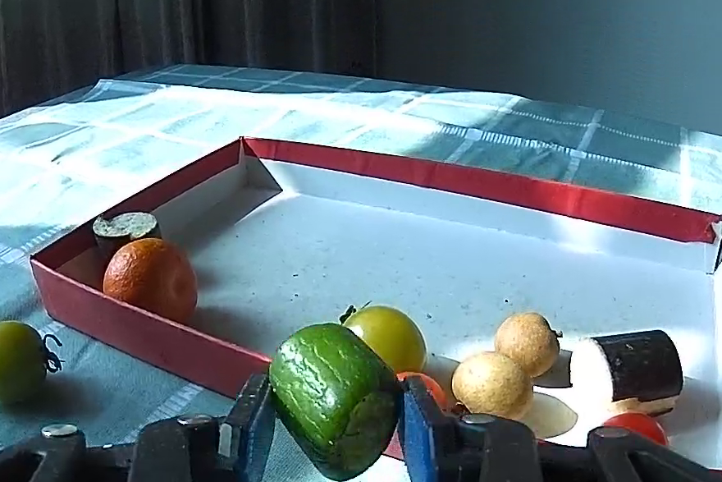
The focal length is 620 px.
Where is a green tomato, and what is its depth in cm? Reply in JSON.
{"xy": [389, 332], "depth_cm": 22.7}
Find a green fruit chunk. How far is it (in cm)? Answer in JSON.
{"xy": [339, 398], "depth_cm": 12.6}
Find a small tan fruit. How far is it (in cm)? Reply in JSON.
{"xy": [526, 335], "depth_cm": 23.0}
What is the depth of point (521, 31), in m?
1.153
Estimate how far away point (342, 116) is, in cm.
56.0
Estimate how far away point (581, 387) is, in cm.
21.5
